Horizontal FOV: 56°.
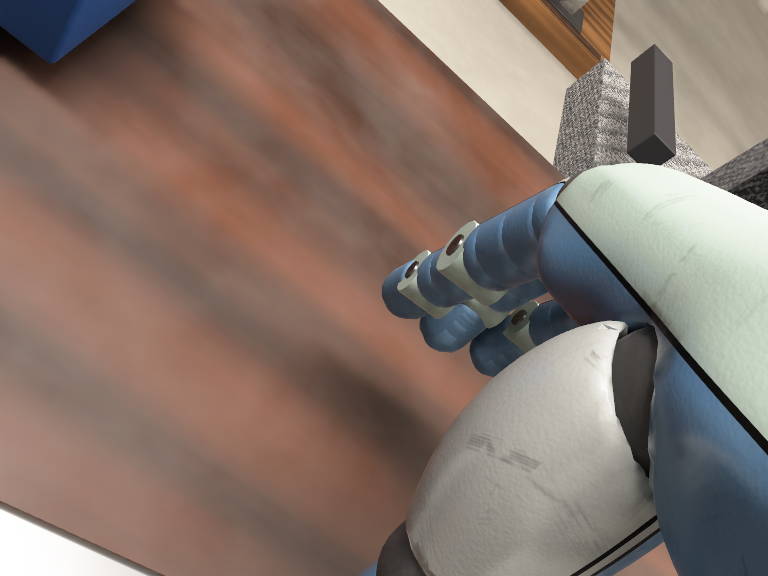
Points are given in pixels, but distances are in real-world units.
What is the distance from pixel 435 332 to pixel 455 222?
4.50 inches

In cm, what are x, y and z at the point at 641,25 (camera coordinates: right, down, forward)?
(120.3, -122.6, 336.1)

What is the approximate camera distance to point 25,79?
195 mm

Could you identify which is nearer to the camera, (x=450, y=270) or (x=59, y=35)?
(x=450, y=270)

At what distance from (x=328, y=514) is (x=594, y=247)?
125 millimetres

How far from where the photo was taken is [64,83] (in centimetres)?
20.3

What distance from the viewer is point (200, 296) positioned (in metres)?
0.198

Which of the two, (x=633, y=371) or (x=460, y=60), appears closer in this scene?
(x=633, y=371)

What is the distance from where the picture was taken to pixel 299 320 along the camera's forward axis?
21.6cm

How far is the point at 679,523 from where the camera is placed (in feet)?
0.214

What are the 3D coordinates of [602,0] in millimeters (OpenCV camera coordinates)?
(866, -1139, 2852)

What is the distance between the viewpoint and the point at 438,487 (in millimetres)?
86

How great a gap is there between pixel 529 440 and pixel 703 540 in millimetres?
20

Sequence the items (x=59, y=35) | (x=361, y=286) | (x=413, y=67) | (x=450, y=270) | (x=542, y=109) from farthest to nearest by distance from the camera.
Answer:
(x=542, y=109)
(x=413, y=67)
(x=361, y=286)
(x=59, y=35)
(x=450, y=270)

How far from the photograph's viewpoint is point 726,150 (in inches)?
129.52

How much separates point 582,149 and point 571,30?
65.92 inches

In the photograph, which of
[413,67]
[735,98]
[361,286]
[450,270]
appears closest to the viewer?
[450,270]

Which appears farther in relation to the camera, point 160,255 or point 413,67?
point 413,67

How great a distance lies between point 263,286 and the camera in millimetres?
214

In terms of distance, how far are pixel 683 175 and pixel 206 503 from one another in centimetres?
12.9

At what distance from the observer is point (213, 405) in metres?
0.185

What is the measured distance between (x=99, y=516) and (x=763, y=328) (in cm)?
14.0

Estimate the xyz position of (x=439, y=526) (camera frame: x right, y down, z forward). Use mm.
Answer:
(7, 28, 85)
